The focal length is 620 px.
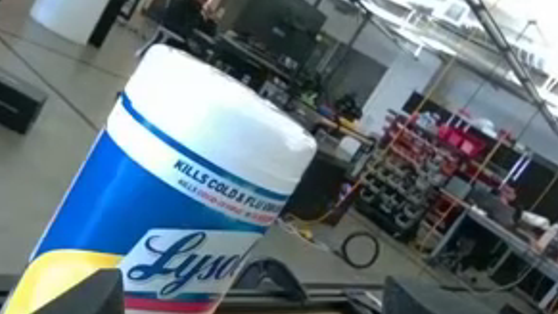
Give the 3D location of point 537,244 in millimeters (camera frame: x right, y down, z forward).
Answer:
(1731, 599, 4428)

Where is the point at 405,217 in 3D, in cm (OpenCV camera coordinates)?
(89.1, 44.2, 461.6)

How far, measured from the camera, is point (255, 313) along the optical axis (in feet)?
1.849

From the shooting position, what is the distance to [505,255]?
4453 millimetres

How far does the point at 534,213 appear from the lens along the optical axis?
15.272 ft

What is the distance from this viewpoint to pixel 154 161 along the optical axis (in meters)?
0.282

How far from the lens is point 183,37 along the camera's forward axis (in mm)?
4349

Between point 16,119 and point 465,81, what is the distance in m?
3.679

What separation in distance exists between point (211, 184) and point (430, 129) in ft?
15.644

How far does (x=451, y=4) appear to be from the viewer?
16.783 feet

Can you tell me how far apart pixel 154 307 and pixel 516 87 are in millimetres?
5197

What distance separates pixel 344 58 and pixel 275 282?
4.601m

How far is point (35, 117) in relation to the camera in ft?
9.139

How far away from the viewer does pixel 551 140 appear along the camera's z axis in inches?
202.72

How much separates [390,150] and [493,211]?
0.837 meters

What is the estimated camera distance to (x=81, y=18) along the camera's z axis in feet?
14.210

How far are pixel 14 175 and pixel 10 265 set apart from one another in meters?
0.613

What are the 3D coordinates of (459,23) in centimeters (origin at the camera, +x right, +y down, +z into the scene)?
(138.1, -103.5, 513.0)
